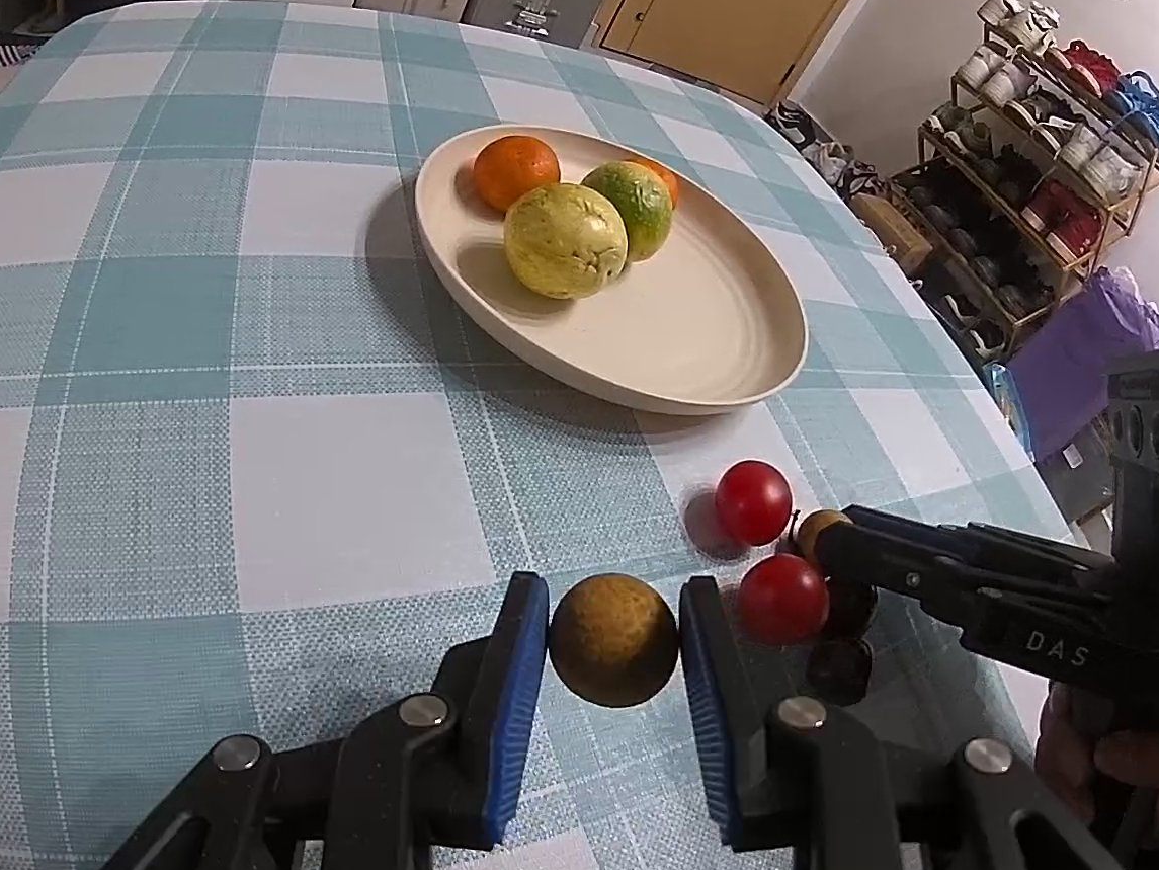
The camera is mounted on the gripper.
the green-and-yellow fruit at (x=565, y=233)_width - 5.0 cm
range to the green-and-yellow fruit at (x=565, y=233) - 23.8 cm
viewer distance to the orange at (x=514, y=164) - 27.9 cm
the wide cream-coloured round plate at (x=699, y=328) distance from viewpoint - 31.3 cm
